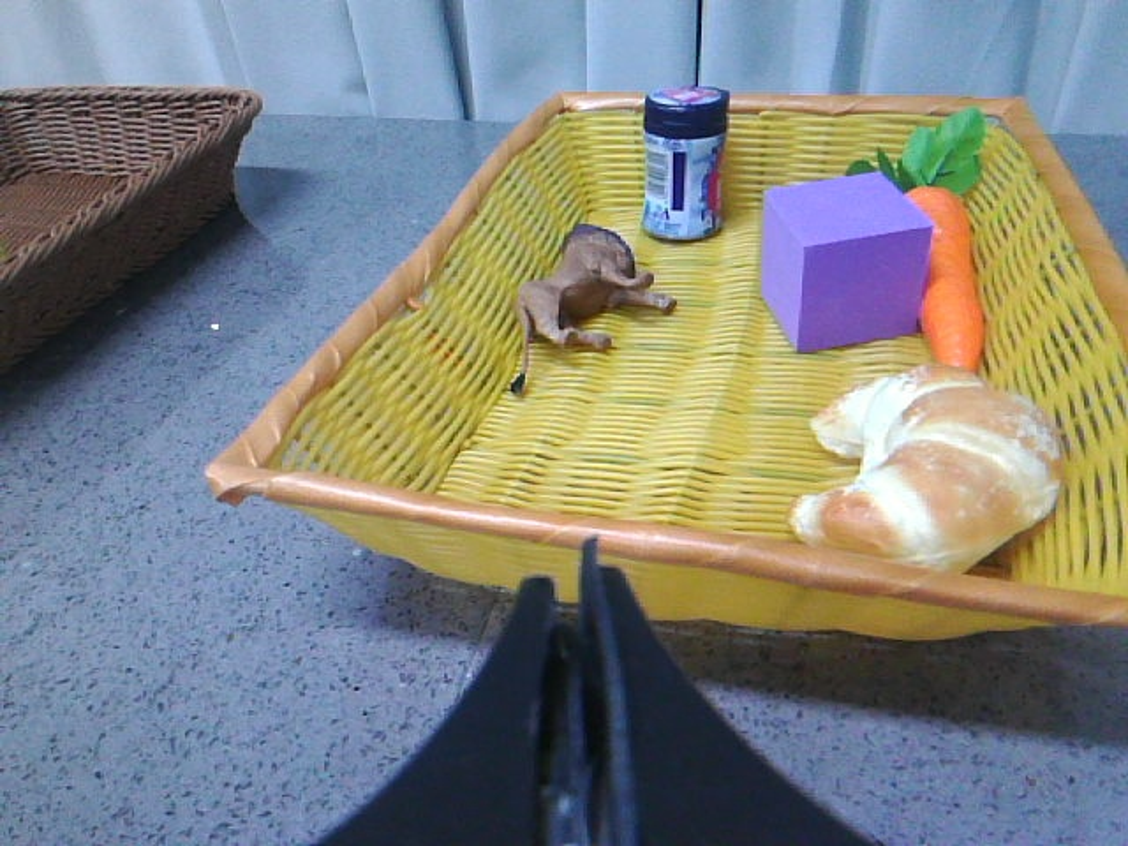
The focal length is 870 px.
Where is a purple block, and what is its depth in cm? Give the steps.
Position in the image: (843, 247)
Edge pixels: (762, 274), (929, 247)
Span in pixels = √((929 - 762)² + (274 - 247)²) = 169 px
True span ≈ 8.1 cm
Depth = focal length · true span / span in pixels = 870 · 8.1 / 169 = 41.7 cm
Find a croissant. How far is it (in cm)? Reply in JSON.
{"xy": [961, 457], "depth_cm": 27.8}
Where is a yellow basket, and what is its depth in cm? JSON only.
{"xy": [667, 445], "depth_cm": 36.7}
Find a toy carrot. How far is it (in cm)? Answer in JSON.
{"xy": [938, 168], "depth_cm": 48.1}
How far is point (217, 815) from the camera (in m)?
0.262
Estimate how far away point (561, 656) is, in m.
0.093
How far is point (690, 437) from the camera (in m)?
0.368
